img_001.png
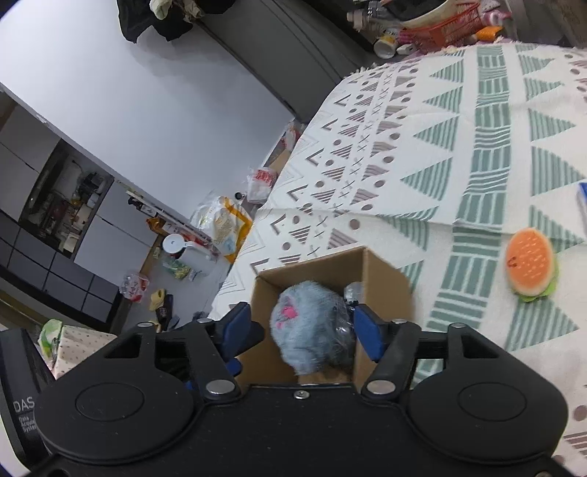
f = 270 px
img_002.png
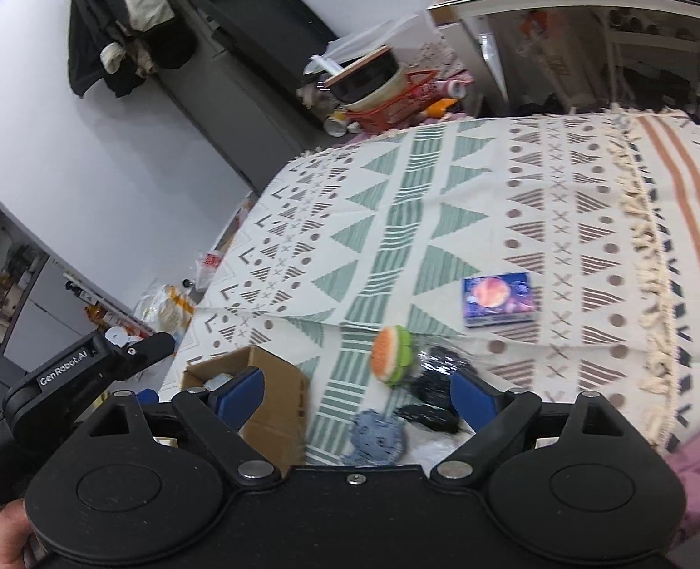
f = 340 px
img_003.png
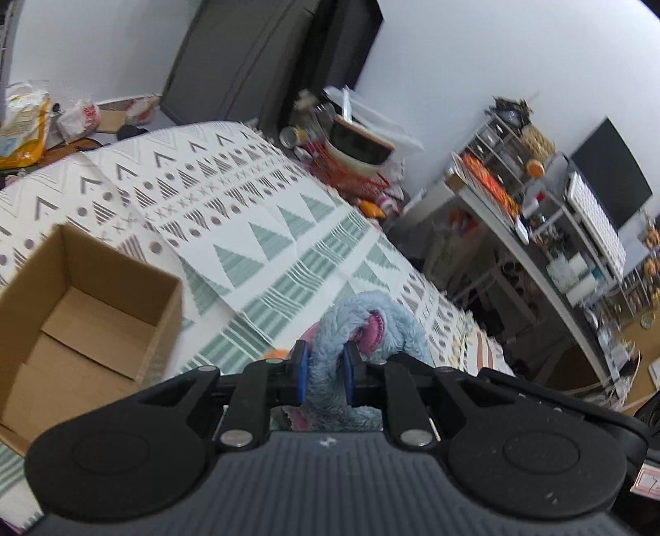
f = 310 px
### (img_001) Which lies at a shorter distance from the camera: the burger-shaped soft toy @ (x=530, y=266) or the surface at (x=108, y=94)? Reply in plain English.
I'd say the burger-shaped soft toy @ (x=530, y=266).

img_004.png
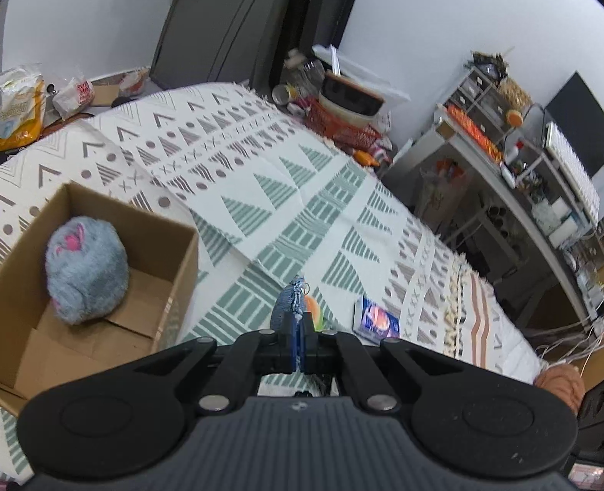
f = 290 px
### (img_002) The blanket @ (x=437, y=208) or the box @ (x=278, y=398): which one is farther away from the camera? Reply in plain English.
The blanket lies farther out.

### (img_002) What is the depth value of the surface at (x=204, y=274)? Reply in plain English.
I'd estimate 145.4cm.

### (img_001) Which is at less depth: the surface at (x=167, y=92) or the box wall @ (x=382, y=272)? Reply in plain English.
Looks like the box wall @ (x=382, y=272).

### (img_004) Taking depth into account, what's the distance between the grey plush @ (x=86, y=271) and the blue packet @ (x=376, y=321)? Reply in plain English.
I'd say 33.1cm.

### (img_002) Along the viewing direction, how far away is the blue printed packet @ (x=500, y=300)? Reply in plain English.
It's about 30.7cm away.

